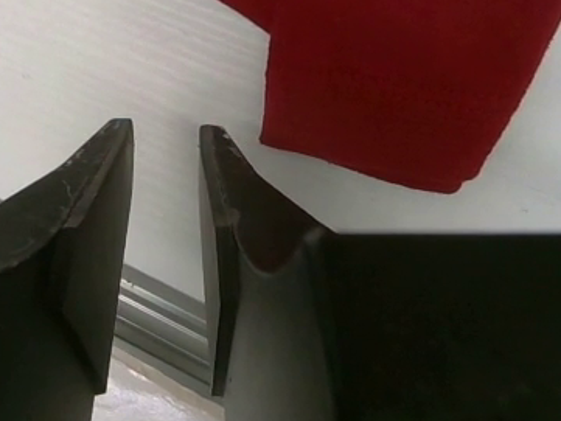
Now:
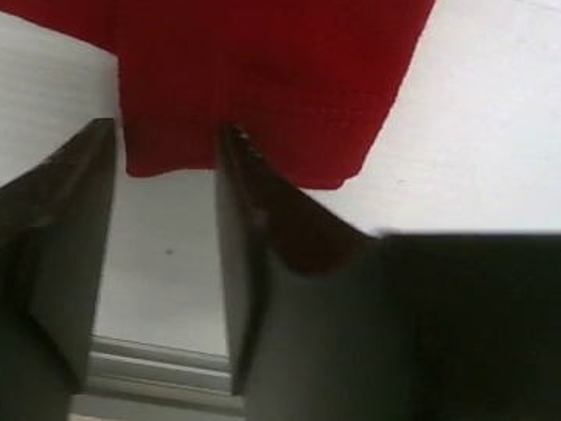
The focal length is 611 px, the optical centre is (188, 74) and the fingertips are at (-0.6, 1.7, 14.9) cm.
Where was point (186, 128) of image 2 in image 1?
[320, 104]
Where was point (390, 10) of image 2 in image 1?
[519, 20]
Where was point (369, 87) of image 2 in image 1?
[490, 89]
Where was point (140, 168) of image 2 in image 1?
[271, 138]
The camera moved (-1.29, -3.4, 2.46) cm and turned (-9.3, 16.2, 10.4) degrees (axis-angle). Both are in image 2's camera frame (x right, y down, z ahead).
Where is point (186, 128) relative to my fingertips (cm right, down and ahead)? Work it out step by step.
Same point in image 1: (320, 104)
Lens distortion: small
With the camera's turn undone = (320, 104) rotated by (9.3, -16.2, -10.4) degrees = (140, -4)
Disparity in y = -4 - 128 = -132 px
Pixels from centre = -4 - 74 = -78 px
Depth = (focal length * move down - pixels from centre * move ahead) / disparity = (611 * (-3.4) - (-78) * 2.46) / (-132) = (-2077.4 - (-191.88)) / (-132) = -1885.52 / (-132) = 14.3 cm
Right of the camera = (x - centre x) * depth / focal length = (186 - 188) * 14.3 / 611 = 0.0 cm
Down from the camera = (y - centre y) * depth / focal length = (128 - 74) * 14.3 / 611 = 1.3 cm
From the fingertips = (right, down, depth) - fingertips = (0.0, 1.3, 14.3) - (-0.6, 1.7, 14.9) = (0.6, -0.4, -0.6) cm
Between the fingers? yes
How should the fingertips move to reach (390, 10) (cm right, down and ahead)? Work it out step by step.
Same point in image 1: (519, 20)
Lens distortion: small
With the camera's turn undone = (519, 20) rotated by (9.3, -16.2, -10.4) degrees = (306, -112)
Disparity in y = -112 - 10 = -122 px
Pixels from centre = -112 - 74 = -186 px
Depth = (focal length * move down - pixels from centre * move ahead) / disparity = (611 * (-3.4) - (-186) * 2.46) / (-122) = (-2077.4 - (-457.56)) / (-122) = -1619.84 / (-122) = 13.3 cm
Right of the camera = (x - centre x) * depth / focal length = (390 - 188) * 13.3 / 611 = 4.4 cm
Down from the camera = (y - centre y) * depth / focal length = (10 - 74) * 13.3 / 611 = -1.4 cm
From the fingertips = (right, down, depth) - fingertips = (4.4, -1.4, 13.3) - (-0.6, 1.7, 14.9) = (5.0, -3.1, -1.6) cm
Between the fingers? no
